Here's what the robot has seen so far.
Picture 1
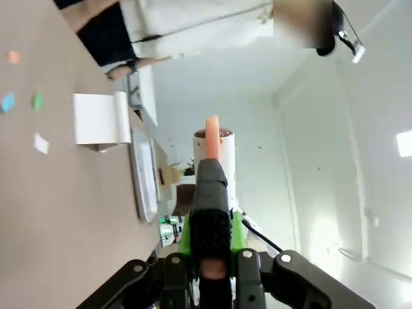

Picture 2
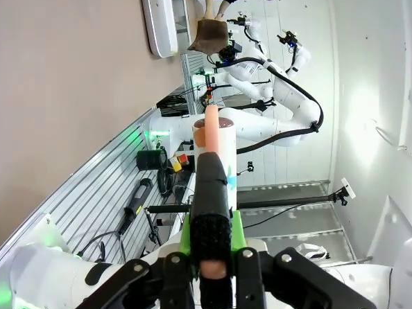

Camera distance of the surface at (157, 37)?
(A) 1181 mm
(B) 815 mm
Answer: (B) 815 mm
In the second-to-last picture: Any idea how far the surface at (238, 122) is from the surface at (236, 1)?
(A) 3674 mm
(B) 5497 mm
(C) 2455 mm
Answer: (A) 3674 mm
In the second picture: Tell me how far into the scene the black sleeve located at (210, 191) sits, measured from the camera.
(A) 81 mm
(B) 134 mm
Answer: (B) 134 mm
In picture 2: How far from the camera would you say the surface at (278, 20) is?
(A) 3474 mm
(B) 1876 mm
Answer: (A) 3474 mm
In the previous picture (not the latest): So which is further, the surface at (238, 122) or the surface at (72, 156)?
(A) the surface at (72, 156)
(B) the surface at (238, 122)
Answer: (B) the surface at (238, 122)
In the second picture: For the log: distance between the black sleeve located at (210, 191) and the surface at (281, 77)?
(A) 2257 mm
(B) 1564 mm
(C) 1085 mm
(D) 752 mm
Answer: (C) 1085 mm
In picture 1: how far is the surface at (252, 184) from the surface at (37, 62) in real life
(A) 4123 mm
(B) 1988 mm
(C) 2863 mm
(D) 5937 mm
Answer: (A) 4123 mm
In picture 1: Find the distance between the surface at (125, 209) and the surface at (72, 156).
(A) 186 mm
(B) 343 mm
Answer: (B) 343 mm
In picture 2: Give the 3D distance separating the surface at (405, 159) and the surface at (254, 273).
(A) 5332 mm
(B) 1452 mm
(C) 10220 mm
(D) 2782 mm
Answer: (D) 2782 mm
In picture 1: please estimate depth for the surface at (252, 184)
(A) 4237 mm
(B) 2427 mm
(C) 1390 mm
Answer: (A) 4237 mm
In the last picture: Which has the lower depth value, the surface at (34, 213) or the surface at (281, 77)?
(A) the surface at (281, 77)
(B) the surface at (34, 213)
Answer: (B) the surface at (34, 213)
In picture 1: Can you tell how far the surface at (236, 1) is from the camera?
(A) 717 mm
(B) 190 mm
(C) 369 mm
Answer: (A) 717 mm
